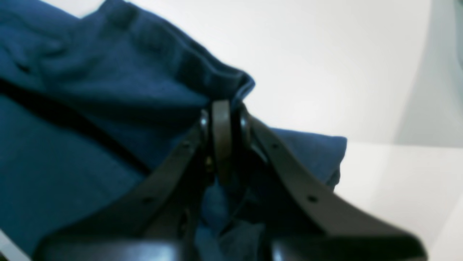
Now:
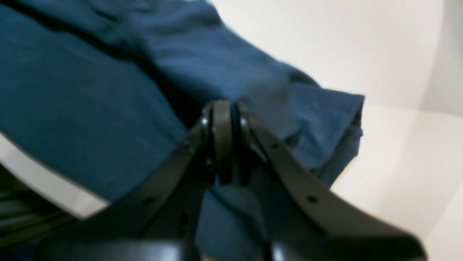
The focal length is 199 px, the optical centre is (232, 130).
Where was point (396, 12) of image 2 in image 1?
[366, 36]
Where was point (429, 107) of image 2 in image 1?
[404, 140]
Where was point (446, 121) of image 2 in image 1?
[424, 154]
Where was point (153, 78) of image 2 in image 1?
[83, 127]
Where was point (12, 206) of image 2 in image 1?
out of view
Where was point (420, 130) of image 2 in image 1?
[395, 166]
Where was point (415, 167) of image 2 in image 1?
[390, 209]
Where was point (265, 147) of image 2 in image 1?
on the gripper
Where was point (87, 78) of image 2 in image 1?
[7, 131]
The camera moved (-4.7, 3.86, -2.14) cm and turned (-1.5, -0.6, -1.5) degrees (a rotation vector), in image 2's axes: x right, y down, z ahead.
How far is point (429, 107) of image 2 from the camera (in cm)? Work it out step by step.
Same point in image 1: (404, 140)
Lens distortion: small
Without the rotation = (404, 140) rotated by (1.5, 0.6, 1.5) degrees = (407, 139)
Parallax in y = 139 − 107 = 32 px
Pixels from centre = 139 − 130 = 9 px
Depth = (focal length × move down − pixels from centre × move ahead) ÷ parallax = (199 × 3.86 − 9 × (-2.14)) ÷ 32 = (768.14 − (-19.26)) ÷ 32 = 787.4 ÷ 32 = 24.6 cm
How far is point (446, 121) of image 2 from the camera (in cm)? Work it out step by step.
Same point in image 1: (424, 154)
Lens distortion: too large to triangulate
Depth ≈ 24.5 cm
